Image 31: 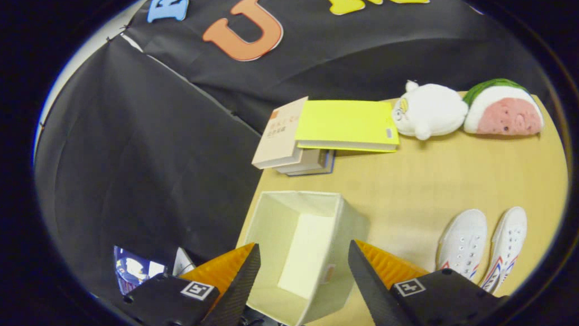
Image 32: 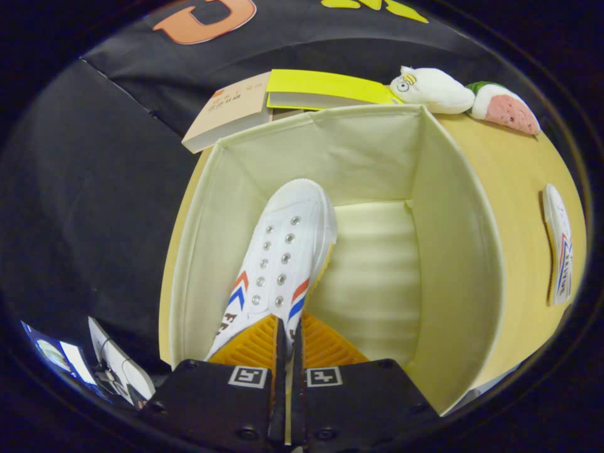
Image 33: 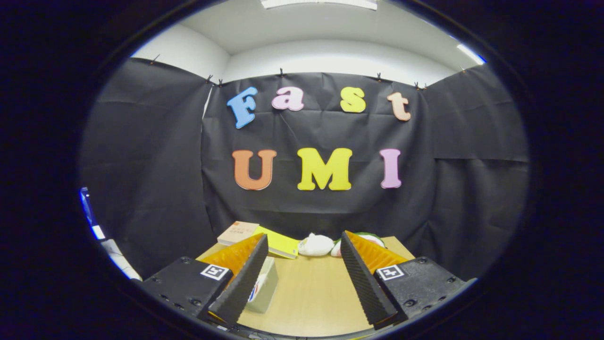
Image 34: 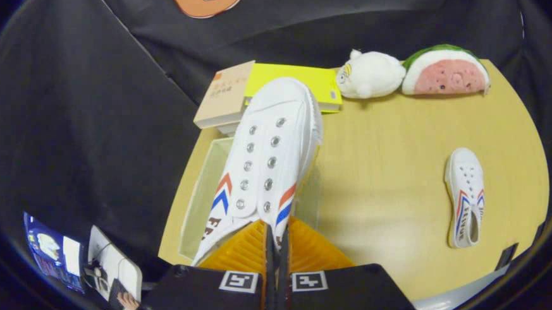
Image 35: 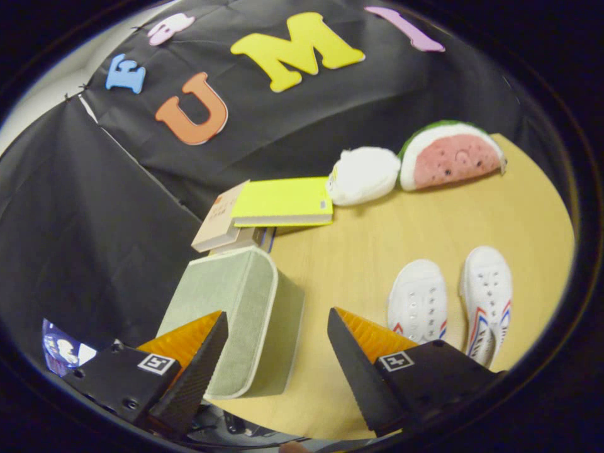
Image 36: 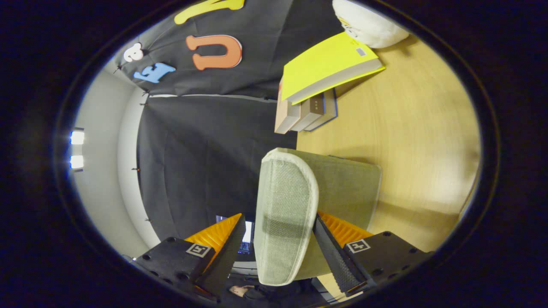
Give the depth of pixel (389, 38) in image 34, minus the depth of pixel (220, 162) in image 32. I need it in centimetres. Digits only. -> 37
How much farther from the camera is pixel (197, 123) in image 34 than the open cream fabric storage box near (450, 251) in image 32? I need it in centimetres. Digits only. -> 42
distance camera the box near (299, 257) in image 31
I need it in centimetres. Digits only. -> 39
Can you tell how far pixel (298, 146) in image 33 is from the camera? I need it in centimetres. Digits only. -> 94
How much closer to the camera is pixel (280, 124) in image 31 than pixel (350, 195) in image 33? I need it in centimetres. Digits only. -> 37
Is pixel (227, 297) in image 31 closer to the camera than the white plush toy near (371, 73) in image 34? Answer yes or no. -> Yes
